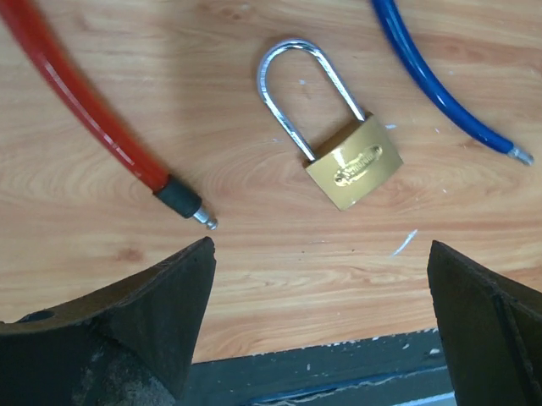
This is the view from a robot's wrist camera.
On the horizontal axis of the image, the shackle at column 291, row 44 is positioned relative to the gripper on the left.
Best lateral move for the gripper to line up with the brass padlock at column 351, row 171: right.
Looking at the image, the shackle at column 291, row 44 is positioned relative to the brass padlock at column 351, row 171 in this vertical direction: up.
